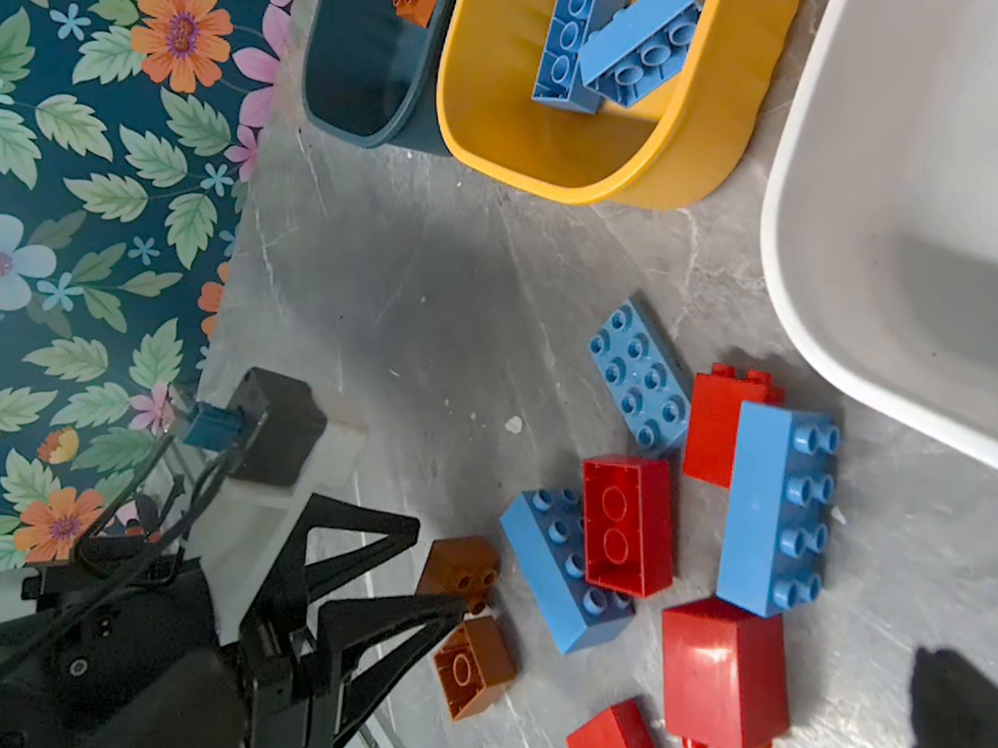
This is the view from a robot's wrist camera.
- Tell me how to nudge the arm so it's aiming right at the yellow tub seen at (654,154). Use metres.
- 0.035m to the right and 0.022m up in the end effector's frame.
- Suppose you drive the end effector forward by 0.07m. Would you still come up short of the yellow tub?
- Yes
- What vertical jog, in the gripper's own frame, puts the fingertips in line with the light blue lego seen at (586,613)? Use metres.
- The up/down offset of the light blue lego seen at (586,613) from the tool axis, in the gripper's frame, is 0.146m down.
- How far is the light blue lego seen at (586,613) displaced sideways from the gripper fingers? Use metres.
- Something like 0.013m to the right.
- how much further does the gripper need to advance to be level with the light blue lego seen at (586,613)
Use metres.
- Around 0.136m to go.
